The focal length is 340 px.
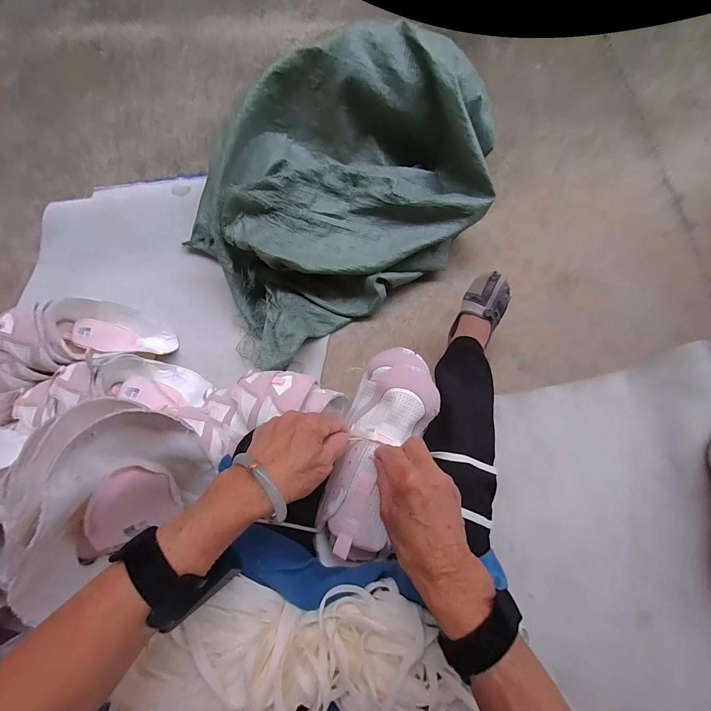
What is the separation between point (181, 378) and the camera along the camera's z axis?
741 millimetres

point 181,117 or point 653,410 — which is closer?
point 653,410

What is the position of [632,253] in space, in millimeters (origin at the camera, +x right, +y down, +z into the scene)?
(735, -271, 911)

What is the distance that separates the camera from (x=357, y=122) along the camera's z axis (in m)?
0.759

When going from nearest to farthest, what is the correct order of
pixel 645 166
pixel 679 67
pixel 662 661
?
1. pixel 662 661
2. pixel 645 166
3. pixel 679 67

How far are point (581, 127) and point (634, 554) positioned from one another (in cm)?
117.5

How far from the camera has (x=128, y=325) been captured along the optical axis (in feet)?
2.582

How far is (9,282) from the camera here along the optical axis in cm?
92.8

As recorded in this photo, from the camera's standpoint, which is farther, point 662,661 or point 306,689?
point 662,661

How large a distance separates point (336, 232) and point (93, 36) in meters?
1.325

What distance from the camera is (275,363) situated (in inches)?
28.10

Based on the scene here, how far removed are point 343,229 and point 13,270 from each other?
912 millimetres

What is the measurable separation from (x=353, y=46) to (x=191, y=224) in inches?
22.05

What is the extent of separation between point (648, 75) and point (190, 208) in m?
1.525

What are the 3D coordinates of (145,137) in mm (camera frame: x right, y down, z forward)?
(-649, -671, 1057)

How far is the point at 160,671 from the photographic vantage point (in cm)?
28.7

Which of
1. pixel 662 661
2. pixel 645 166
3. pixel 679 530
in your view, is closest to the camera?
pixel 662 661

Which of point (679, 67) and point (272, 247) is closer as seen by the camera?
point (272, 247)

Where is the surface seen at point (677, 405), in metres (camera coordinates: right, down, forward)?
(0.657, 0.103, 0.699)

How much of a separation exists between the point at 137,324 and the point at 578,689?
110.7cm

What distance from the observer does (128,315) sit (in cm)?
78.9

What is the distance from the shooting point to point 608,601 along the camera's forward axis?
0.627 metres

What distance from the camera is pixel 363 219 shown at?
790 mm
